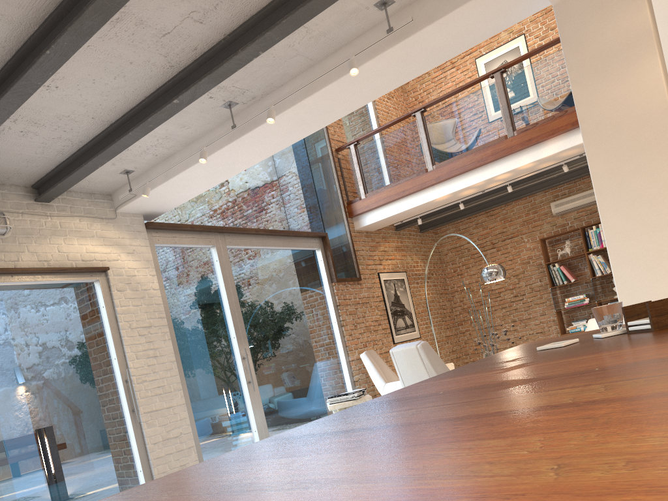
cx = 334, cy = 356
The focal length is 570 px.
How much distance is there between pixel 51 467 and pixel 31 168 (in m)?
2.44

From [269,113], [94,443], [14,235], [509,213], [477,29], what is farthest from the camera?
[509,213]

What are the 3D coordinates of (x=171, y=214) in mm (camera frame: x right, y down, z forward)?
(-1946, -1707, 6827)

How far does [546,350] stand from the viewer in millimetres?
1747

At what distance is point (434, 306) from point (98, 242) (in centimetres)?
664

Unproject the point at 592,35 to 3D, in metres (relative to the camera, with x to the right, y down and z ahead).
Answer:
(1.46, -1.81, 3.20)

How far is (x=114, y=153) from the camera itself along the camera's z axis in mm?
4308

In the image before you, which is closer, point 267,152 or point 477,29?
point 477,29

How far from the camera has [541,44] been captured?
9.59m

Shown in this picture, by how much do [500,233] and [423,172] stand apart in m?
3.05

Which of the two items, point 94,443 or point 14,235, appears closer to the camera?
point 14,235

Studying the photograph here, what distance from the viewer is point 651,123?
3.09 meters

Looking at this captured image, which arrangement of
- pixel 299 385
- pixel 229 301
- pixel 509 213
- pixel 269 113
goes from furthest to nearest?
pixel 509 213
pixel 299 385
pixel 229 301
pixel 269 113

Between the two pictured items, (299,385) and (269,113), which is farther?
(299,385)

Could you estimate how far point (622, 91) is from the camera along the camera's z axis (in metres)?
3.15

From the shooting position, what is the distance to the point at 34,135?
4052mm

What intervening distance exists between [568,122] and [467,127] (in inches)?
52.0

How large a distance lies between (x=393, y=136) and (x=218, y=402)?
4.71m

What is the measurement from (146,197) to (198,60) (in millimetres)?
2030

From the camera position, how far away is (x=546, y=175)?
327 inches

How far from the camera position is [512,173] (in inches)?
297

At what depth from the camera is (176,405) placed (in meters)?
5.68

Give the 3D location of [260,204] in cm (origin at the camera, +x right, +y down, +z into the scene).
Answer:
(-105, -217, 813)
